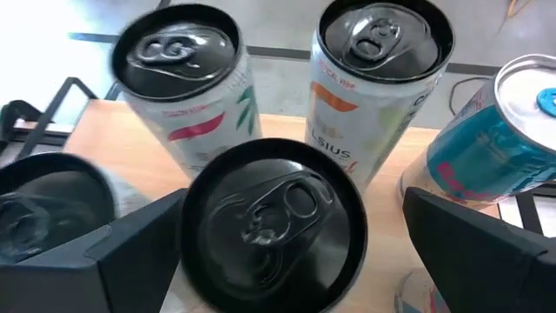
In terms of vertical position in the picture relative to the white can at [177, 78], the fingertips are further down.
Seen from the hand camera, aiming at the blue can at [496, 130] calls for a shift up.
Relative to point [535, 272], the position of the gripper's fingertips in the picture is higher.
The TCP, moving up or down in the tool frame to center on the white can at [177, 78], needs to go 45 mm up.
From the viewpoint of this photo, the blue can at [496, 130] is 122 mm away.
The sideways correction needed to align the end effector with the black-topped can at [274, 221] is 11 mm left.
